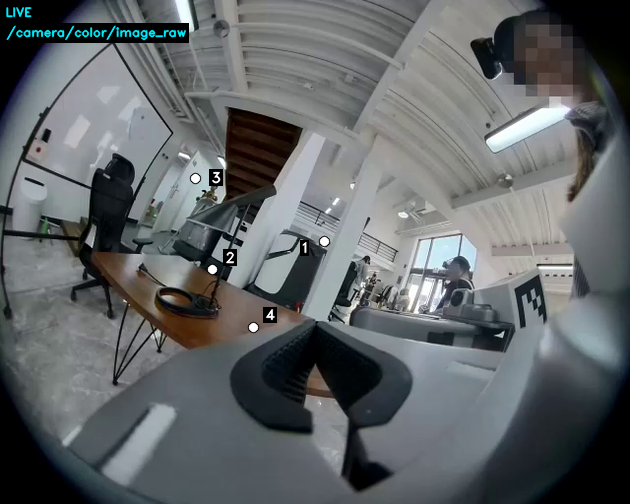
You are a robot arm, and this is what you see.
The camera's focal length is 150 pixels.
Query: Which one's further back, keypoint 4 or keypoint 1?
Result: keypoint 1
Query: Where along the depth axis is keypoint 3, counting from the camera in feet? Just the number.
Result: 9.8
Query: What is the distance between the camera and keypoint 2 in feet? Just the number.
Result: 6.6
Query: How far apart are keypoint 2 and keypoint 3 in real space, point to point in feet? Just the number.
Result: 9.2
